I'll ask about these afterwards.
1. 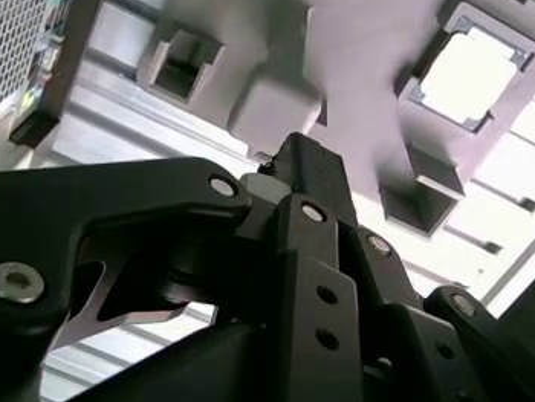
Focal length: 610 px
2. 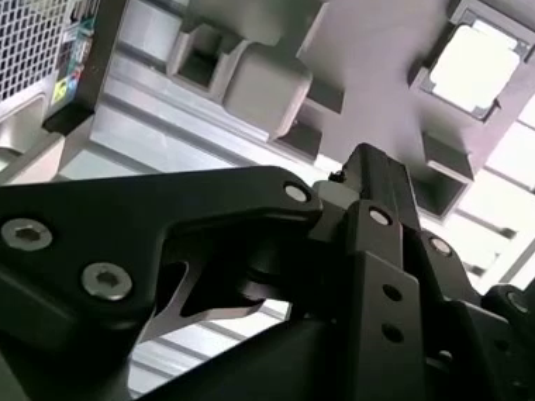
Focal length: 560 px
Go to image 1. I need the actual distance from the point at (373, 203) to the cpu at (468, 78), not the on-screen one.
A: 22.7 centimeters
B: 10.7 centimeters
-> B
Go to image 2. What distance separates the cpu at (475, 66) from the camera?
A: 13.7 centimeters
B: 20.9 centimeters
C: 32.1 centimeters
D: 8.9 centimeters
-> C
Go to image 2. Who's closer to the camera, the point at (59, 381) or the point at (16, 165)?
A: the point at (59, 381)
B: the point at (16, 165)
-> A
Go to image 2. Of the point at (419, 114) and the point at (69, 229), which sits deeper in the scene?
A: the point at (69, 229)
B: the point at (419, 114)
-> B
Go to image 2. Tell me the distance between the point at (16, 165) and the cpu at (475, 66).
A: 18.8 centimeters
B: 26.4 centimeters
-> B
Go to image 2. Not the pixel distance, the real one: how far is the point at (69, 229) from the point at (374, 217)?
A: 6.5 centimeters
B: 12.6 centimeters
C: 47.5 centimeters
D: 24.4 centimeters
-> A
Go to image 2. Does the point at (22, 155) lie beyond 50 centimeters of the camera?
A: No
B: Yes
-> A
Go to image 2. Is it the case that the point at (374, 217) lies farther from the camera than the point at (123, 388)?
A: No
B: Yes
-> B
